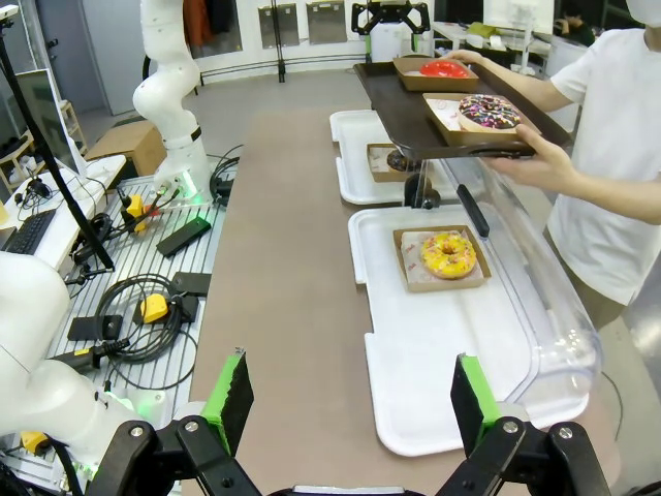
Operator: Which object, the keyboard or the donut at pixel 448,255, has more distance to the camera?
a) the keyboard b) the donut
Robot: a
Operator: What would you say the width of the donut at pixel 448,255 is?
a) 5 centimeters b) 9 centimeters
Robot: b
